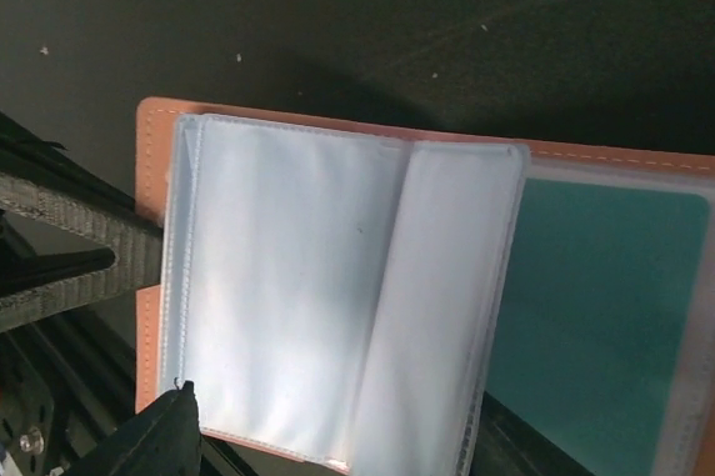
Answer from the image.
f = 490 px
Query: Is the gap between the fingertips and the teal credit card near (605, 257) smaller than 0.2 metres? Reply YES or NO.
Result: YES
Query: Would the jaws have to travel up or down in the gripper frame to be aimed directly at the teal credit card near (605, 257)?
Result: up
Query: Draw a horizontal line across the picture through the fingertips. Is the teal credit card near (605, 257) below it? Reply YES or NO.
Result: NO
